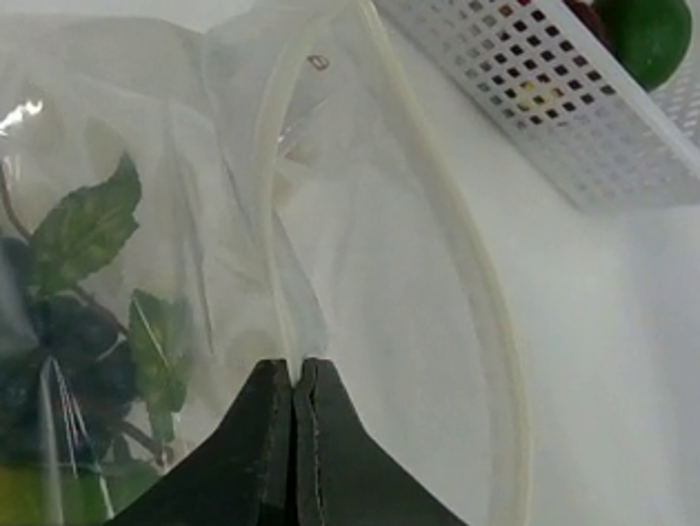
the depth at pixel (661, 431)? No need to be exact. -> 0.52 m
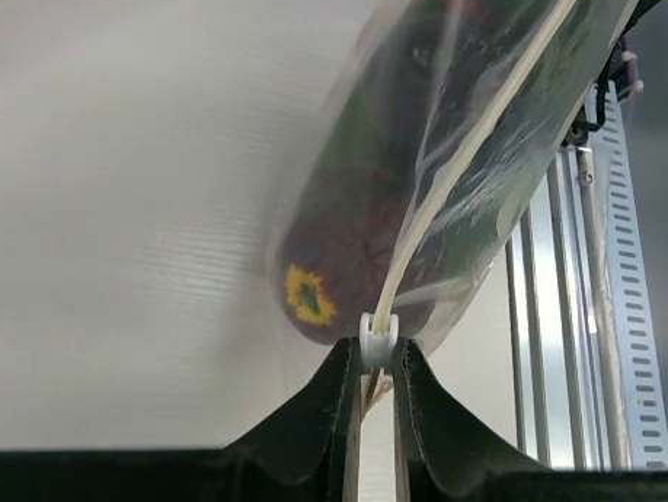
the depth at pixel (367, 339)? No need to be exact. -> 0.14 m
